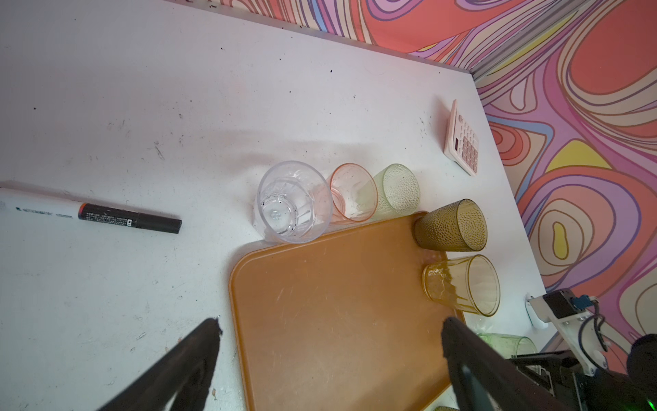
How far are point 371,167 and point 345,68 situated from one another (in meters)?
0.190

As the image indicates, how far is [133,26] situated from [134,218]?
9.11 inches

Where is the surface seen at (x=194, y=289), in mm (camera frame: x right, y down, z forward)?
(-151, 90, 256)

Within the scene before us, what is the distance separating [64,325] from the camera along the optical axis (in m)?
0.206

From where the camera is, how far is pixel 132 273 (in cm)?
23.5

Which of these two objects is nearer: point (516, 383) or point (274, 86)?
point (516, 383)

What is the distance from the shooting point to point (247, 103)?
1.097ft

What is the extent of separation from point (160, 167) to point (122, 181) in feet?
0.121

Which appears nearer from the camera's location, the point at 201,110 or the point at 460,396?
the point at 460,396

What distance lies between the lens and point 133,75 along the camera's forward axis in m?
0.275

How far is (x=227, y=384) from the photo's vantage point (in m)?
0.251

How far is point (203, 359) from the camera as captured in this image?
0.084 m

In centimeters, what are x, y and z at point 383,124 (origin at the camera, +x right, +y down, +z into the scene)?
(10.6, -14.6, 46.0)

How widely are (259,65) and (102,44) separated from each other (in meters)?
0.182

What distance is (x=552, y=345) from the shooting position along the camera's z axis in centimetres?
56.4

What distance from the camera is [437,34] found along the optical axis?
0.556 meters

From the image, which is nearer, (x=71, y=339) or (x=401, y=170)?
(x=71, y=339)
